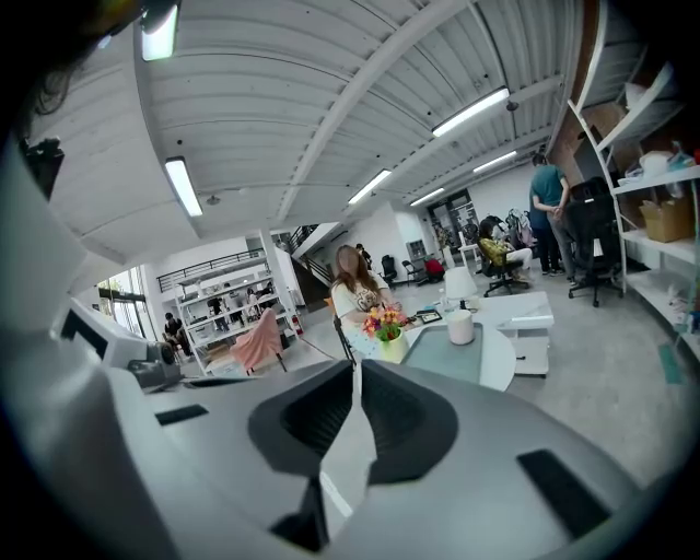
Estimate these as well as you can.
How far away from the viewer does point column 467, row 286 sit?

959 mm from the camera.

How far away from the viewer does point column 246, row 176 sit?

2059 mm from the camera.

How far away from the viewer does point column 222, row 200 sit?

2290 mm from the camera.

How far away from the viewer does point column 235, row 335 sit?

2834 mm from the camera.

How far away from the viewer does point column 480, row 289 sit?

2608 mm from the camera.

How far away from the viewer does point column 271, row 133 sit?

1511 mm from the camera.

